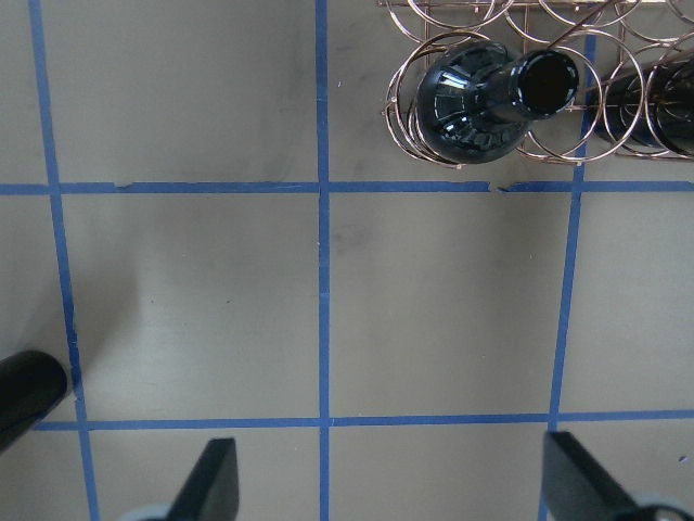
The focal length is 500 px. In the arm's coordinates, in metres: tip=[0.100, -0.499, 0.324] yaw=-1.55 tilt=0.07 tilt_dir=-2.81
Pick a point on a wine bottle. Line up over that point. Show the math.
Wine bottle: pixel (480, 97)
Going straight down, the gripper lands at: (355, 266)
Offset right in the image: about 0.060 m
Offset up in the image: about 0.125 m
Image right, in the arm's axes = (cos(yaw), sin(yaw)) = (cos(-1.55), sin(-1.55)) = (0.021, -1.000)
Image up, in the arm's axes = (-sin(yaw), cos(yaw)) = (1.000, 0.021)
Move = offset right * image right + offset up * image up = 0.060 * (0.021, -1.000) + 0.125 * (1.000, 0.021) = (0.126, -0.057) m
Goal = tip + move = (0.100, -0.499) + (0.126, -0.057) = (0.226, -0.556) m
Distance to move = sqrt(0.126^2 + (-0.057)^2) = 0.138 m
Already lined up (within 0.02 m)? 0.138 >= 0.02, so no
